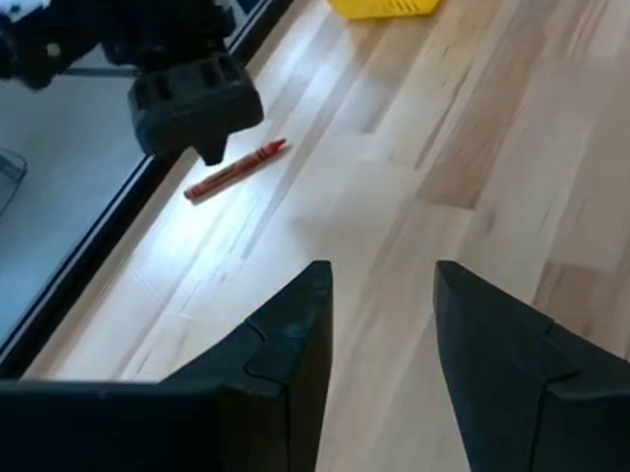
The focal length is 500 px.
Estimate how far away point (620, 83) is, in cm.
27.6
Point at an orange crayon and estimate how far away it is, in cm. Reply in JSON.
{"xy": [264, 155], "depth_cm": 37.8}
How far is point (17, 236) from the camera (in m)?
2.324
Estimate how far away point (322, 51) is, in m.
0.431
